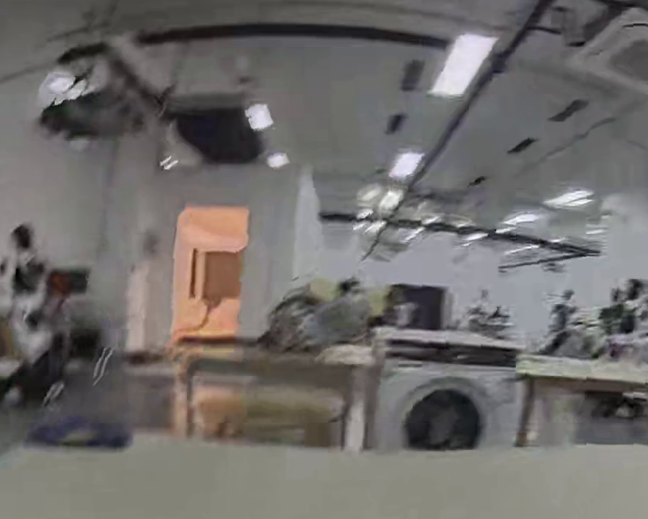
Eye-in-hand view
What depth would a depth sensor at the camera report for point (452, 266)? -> ~8.56 m.
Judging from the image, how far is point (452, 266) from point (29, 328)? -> ~7.59 m.
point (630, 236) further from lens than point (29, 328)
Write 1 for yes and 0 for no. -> 1
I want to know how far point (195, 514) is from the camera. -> ~0.64 m.
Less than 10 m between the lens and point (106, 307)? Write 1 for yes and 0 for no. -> 1
